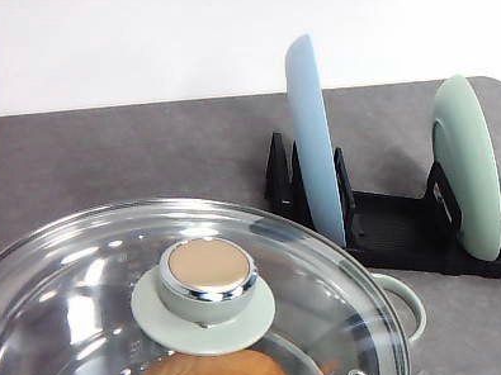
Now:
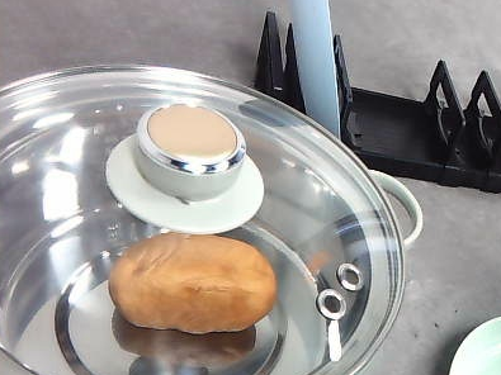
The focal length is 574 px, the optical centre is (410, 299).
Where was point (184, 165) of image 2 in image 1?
[202, 294]
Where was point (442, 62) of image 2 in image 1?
[436, 163]
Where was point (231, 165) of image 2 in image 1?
[245, 290]
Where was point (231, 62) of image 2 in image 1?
[242, 177]
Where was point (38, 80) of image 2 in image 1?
[66, 221]
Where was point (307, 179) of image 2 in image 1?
[316, 286]
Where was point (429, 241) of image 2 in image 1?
[436, 330]
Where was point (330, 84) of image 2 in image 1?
[333, 194]
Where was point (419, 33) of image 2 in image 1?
[414, 135]
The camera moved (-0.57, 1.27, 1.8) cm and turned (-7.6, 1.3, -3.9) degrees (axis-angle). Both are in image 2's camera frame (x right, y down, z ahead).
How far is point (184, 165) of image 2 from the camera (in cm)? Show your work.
Same point in image 1: (202, 294)
Lens distortion: small
Without the rotation = (202, 294) rotated by (7.6, -1.3, 3.9) degrees = (188, 202)
Shift in y = 202 - 165 = 37 px
Pixels from centre = 202 - 299 = -97 px
Depth = (focal length × move down - pixels from centre × move ahead) / shift = (574 × 1.27 - (-97) × 1.8) / 37 = (728.98 - (-174.6)) / 37 = 903.58 / 37 = 24.4 cm
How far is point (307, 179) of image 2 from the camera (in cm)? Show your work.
Same point in image 1: (316, 286)
Lens distortion: small
Without the rotation = (316, 286) rotated by (7.6, -1.3, 3.9) degrees = (305, 202)
Shift in y = 202 - 179 = 23 px
Pixels from centre = 202 - 299 = -97 px
Depth = (focal length × move down - pixels from centre × move ahead) / shift = (574 × 1.27 - (-97) × 1.8) / 23 = (728.98 - (-174.6)) / 23 = 903.58 / 23 = 39.3 cm
